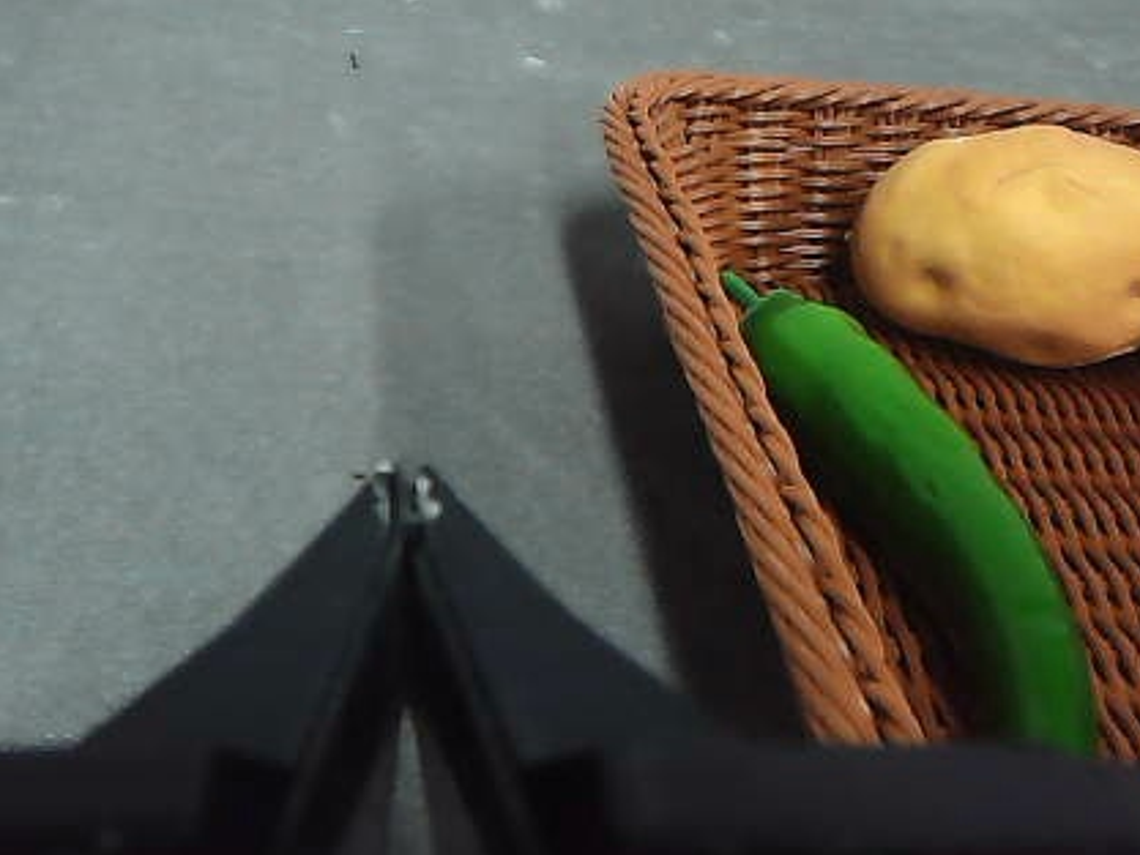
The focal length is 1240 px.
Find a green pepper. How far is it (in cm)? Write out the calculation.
Location: (906, 476)
Endpoints: (865, 542), (982, 462)
Size in the image = √((982 - 865)² + (542 - 462)²) = 142 px
Real size ≈ 3.1 cm
Depth = focal length · real size / size in the image = 1240 · 3.1 / 142 = 27.1 cm
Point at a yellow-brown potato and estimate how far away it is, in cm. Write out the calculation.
Location: (1045, 244)
Endpoints: (1011, 357), (1076, 131)
Size in the image = √((1076 - 1011)² + (357 - 131)²) = 235 px
Real size ≈ 6.3 cm
Depth = focal length · real size / size in the image = 1240 · 6.3 / 235 = 33.2 cm
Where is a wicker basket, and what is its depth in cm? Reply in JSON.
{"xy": [1130, 454], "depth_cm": 31.7}
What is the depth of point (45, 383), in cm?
31.7
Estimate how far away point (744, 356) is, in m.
0.254
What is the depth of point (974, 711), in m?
0.243
